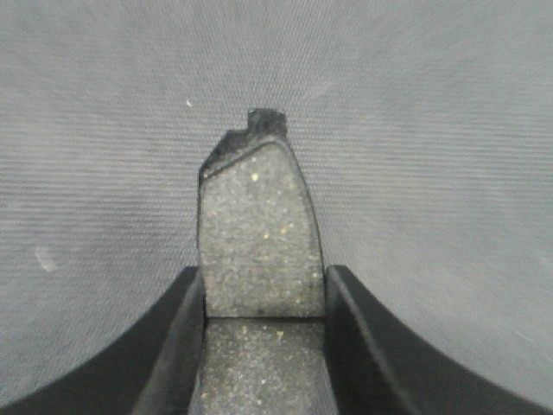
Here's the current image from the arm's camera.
Looking through the camera, the spot at pixel <93, 386> is about 7 cm away.
The Euclidean distance from the spot at pixel <342, 238> to the spot at pixel <429, 109> measures 7 cm.
The spot at pixel <150, 268> appears at a camera distance of 17 cm.
Relative to the camera, the spot at pixel <231, 379> sits at a depth of 10 cm.
Of the spot at pixel <213, 193> and the spot at pixel <98, 46>, the one in front from the camera's view is the spot at pixel <213, 193>.
